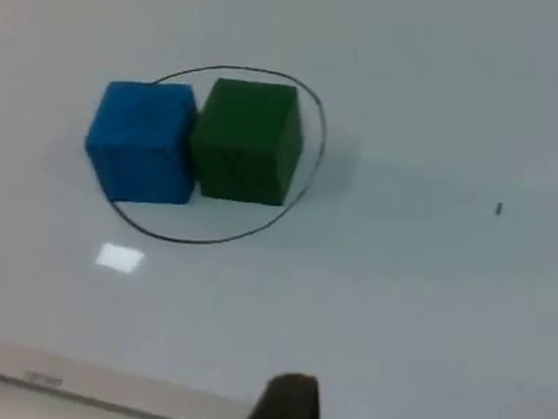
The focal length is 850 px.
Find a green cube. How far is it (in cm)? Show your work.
Position in the image: (247, 141)
Opposite edges: (240, 200), (252, 82)
Size in the image = √((252 − 240)² + (200 − 82)²) = 119 px
Actual size ≈ 6.8 cm
Distance from the camera = focal length × actual size ÷ size in the image = 850 × 6.8 ÷ 119 = 48.6 cm
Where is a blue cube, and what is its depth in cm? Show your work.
Position in the image: (136, 144)
Opposite edges: (137, 202), (142, 82)
Size in the image = √((142 − 137)² + (202 − 82)²) = 120 px
Actual size ≈ 6.9 cm
Distance from the camera = focal length × actual size ÷ size in the image = 850 × 6.9 ÷ 120 = 48.9 cm
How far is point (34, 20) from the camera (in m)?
0.624
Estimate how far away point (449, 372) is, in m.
0.421
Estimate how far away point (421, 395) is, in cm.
41.3
